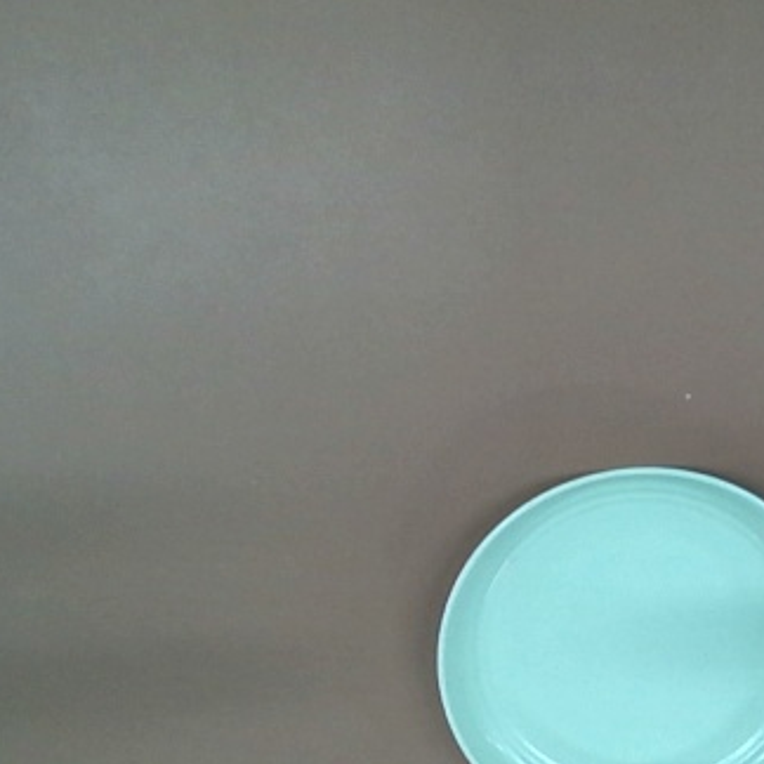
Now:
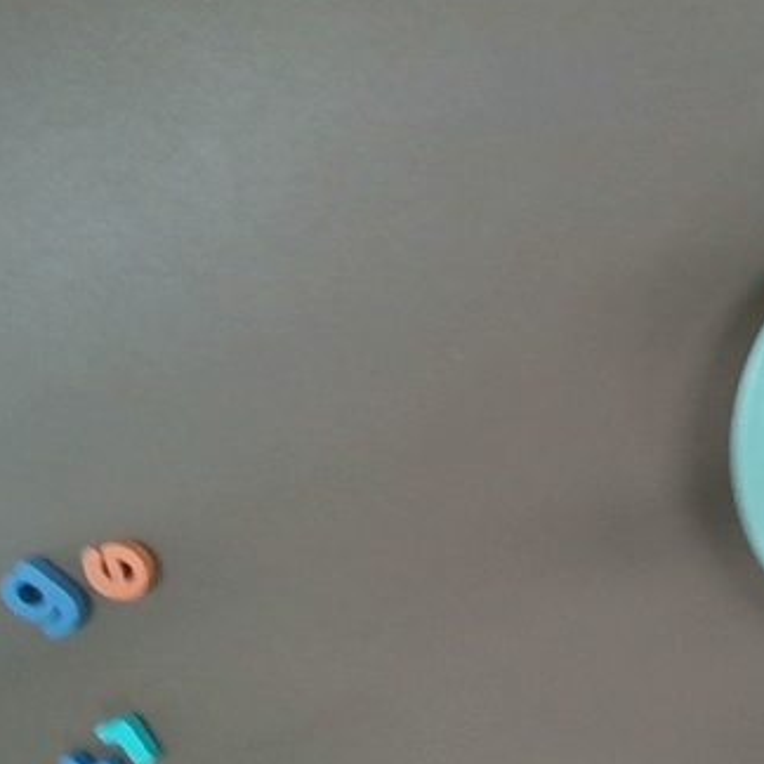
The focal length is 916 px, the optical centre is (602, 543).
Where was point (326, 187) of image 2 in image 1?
[183, 326]
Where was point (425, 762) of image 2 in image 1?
out of view
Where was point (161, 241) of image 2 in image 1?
[40, 326]
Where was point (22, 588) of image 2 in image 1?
out of view
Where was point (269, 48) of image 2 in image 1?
[167, 215]
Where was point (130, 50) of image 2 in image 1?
[59, 184]
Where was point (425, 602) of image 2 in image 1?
[175, 667]
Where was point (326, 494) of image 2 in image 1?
[116, 556]
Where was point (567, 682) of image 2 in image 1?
out of view
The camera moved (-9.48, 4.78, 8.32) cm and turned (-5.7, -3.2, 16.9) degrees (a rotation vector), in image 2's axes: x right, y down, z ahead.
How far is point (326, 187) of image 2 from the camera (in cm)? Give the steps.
Same point in image 1: (183, 326)
Lens distortion: small
With the camera's turn undone = (183, 326) rotated by (5.7, 3.2, -16.9) degrees = (177, 360)
Disparity in y = 360 - 187 = 173 px
Pixels from centre = 360 - 543 = -183 px
Depth = (focal length * move down - pixels from centre * move ahead) / disparity = (916 * 4.78 - (-183) * 8.32) / 173 = (4378.48 - (-1522.56)) / 173 = 5901.04 / 173 = 34.1 cm
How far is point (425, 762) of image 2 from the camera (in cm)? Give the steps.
Same point in image 1: out of view, so can't triangulate
Depth by eye ≈ 43.3 cm
